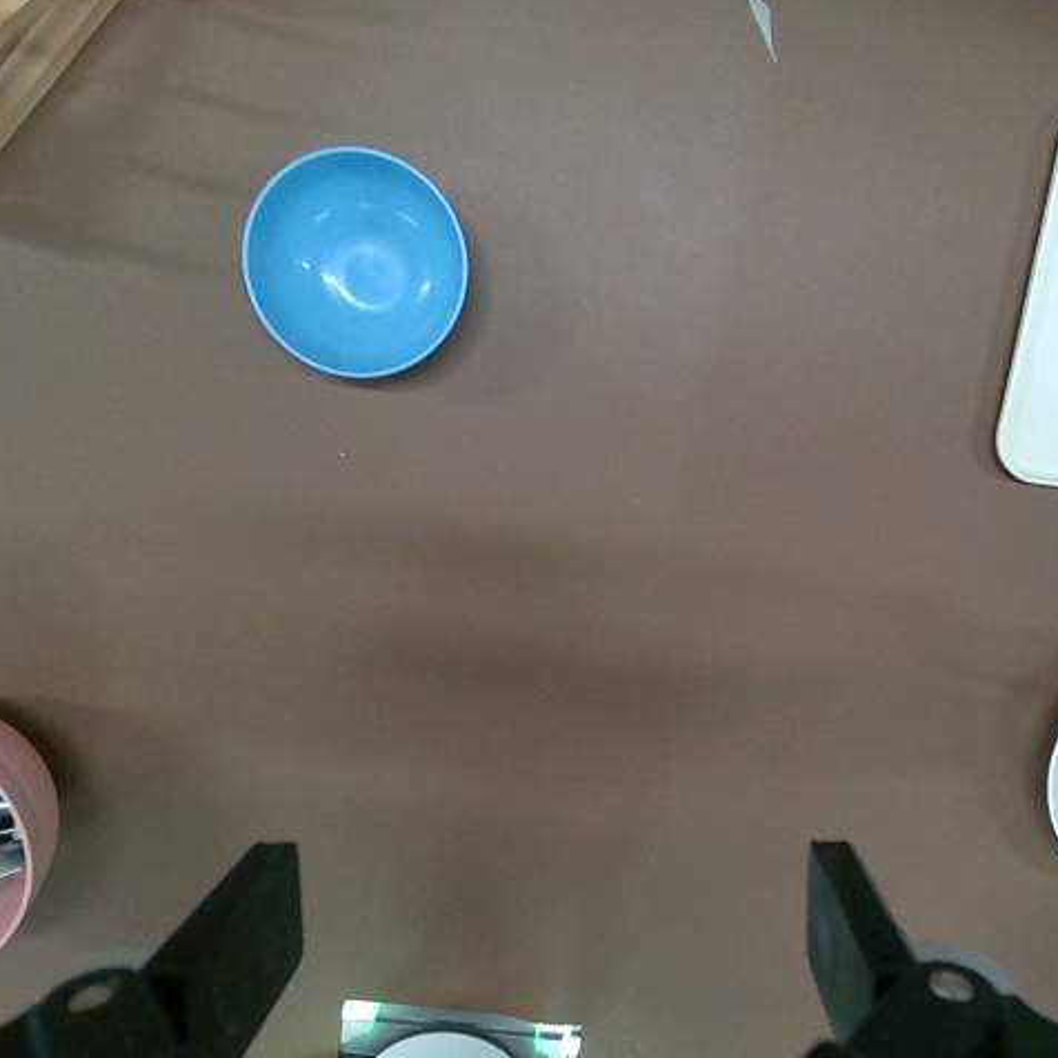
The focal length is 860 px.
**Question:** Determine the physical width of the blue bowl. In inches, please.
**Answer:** 5.3

